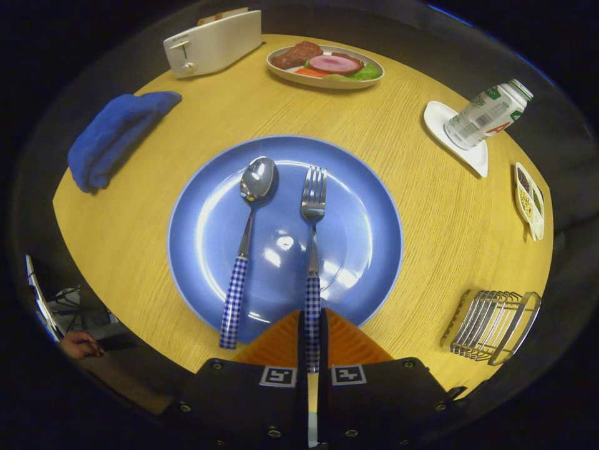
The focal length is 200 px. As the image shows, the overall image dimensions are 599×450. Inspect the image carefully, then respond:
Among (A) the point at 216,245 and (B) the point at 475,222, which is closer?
(A) the point at 216,245

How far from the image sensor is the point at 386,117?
0.23 m

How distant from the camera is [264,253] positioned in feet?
0.59

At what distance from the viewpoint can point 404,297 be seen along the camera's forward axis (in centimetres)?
18.3

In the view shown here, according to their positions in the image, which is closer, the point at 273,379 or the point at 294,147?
the point at 273,379

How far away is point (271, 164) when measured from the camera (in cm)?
18.1

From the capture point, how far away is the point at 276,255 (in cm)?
18.1

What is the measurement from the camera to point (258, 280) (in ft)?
0.57

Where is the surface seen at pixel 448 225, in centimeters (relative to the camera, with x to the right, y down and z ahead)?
(18.2, -0.2, 20.3)

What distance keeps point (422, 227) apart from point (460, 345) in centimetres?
17.8

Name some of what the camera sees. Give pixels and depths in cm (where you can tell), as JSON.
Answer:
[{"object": "blue plate", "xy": [360, 238], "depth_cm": 18.6}, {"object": "small divided dish", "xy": [530, 200]}, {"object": "wire cutlery holder", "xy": [494, 325]}, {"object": "white dish", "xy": [472, 156], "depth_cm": 22.5}, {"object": "spoon", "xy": [257, 181], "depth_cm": 17.6}, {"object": "bottle", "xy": [488, 115]}]

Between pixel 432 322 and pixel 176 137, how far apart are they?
1.370 feet

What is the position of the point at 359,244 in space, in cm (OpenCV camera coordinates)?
(5.6, 2.1, 18.4)

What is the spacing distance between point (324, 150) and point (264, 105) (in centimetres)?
13.0

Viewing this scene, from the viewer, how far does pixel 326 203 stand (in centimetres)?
19.3

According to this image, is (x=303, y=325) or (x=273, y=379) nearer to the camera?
(x=273, y=379)

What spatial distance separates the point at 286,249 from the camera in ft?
0.60
